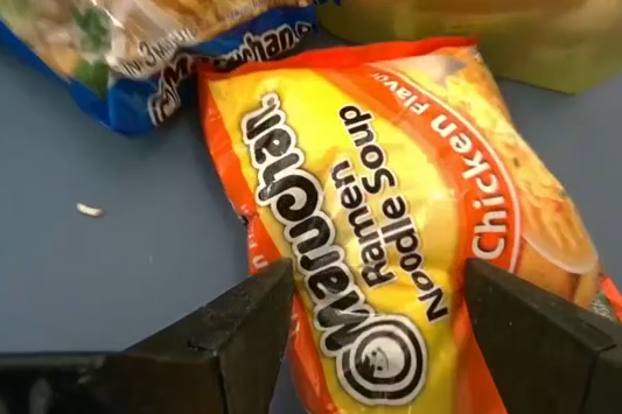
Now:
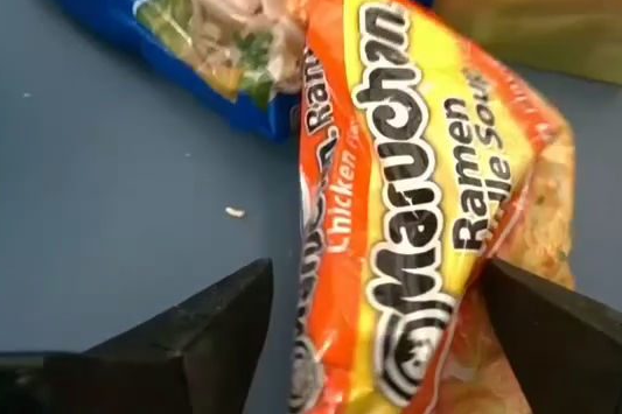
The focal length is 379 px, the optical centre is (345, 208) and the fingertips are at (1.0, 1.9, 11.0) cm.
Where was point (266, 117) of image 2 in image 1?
[106, 107]
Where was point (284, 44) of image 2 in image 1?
[125, 22]
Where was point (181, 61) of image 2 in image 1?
[20, 38]
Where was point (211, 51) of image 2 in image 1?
[50, 31]
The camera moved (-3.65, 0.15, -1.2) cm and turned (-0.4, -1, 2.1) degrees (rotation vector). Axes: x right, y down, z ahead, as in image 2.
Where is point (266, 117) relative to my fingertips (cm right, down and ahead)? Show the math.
Match in image 1: (106, 107)
Lens distortion: small
Without the rotation = (106, 107) rotated by (0.4, 1, -2.1) degrees = (111, 114)
Disparity in x = 111 - 266 = -155 px
Pixels from centre = 111 - 345 = -234 px
Depth = (focal length × move right - pixels from centre × move ahead) / disparity = (379 × (-3.65) - (-234) × (-1.2)) / (-155) = (-1383.35 - 280.8) / (-155) = -1664.15 / (-155) = 10.7 cm
Right of the camera = (x - centre x) × depth / focal length = (266 - 345) × 10.7 / 379 = -2.2 cm
Down from the camera = (y - centre y) × depth / focal length = (117 - 208) × 10.7 / 379 = -2.6 cm
Offset = (right, down, depth) - fingertips = (-2.2, -2.6, 10.7) - (1.0, 1.9, 11.0) = (-3.2, -4.5, -0.3) cm
Between the fingers? no
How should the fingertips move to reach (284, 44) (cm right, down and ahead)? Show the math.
Match in image 1: (125, 22)
Lens distortion: small
Without the rotation = (125, 22) rotated by (0.4, 1, -2.1) degrees = (126, 29)
Disparity in x = 126 - 284 = -158 px
Pixels from centre = 126 - 345 = -219 px
Depth = (focal length × move right - pixels from centre × move ahead) / disparity = (379 × (-3.65) - (-219) × (-1.2)) / (-158) = (-1383.35 - 262.8) / (-158) = -1646.15 / (-158) = 10.4 cm
Right of the camera = (x - centre x) × depth / focal length = (284 - 345) × 10.4 / 379 = -1.7 cm
Down from the camera = (y - centre y) × depth / focal length = (44 - 208) × 10.4 / 379 = -4.5 cm
Offset = (right, down, depth) - fingertips = (-1.7, -4.5, 10.4) - (1.0, 1.9, 11.0) = (-2.7, -6.4, -0.6) cm
Between the fingers? no
